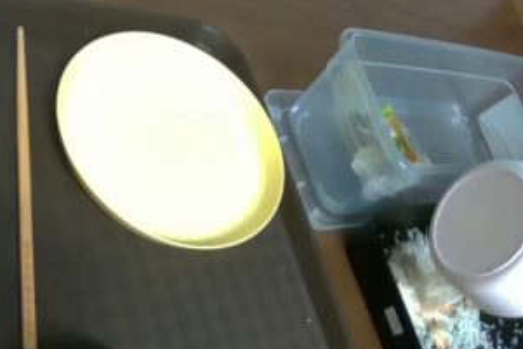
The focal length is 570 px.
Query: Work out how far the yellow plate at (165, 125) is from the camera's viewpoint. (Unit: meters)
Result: 0.438 m
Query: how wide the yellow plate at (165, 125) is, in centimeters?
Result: 18.3 cm
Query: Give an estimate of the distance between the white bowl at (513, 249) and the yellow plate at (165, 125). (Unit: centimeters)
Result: 26.4 cm
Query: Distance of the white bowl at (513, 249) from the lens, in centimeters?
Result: 36.9 cm
